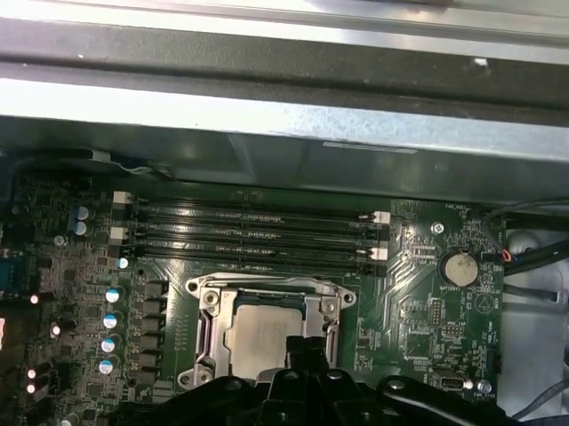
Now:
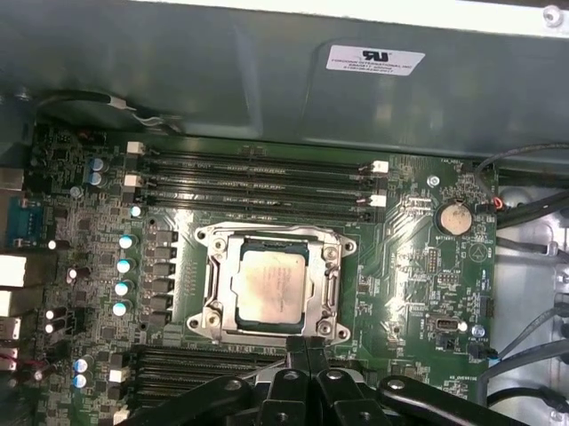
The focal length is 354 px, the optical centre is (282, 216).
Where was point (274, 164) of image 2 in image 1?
[269, 212]
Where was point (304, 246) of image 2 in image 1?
[301, 299]
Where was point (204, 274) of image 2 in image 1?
[195, 328]
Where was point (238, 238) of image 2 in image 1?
[231, 290]
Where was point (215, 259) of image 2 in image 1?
[207, 312]
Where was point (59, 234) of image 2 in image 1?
[42, 286]
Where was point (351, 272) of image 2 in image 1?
[350, 325]
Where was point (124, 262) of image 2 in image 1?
[111, 316]
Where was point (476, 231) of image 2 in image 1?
[482, 280]
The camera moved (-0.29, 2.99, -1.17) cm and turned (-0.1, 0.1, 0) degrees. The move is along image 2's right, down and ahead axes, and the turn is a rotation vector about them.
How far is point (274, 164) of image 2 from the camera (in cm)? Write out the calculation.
Match in image 1: (269, 212)
Lens distortion: small
Without the rotation = (269, 212) rotated by (0.1, -0.1, 0) degrees = (268, 211)
Shift in y = 211 - 164 = 47 px
Pixels from centre = 211 - 216 = -5 px
Depth = (focal length × move down - pixels from centre × move ahead) / shift = (354 × 2.99 - (-5) × (-1.17)) / 47 = (1058.46 - 5.85) / 47 = 1052.61 / 47 = 22.4 cm
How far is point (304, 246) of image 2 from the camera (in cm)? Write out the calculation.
Match in image 1: (301, 299)
Lens distortion: small
Without the rotation = (301, 299) rotated by (0.1, -0.1, 0) degrees = (300, 298)
Shift in y = 298 - 246 = 52 px
Pixels from centre = 298 - 216 = 82 px
Depth = (focal length × move down - pixels from centre × move ahead) / shift = (354 × 2.99 - 82 × (-1.17)) / 52 = (1058.46 - (-95.94)) / 52 = 1154.4 / 52 = 22.2 cm
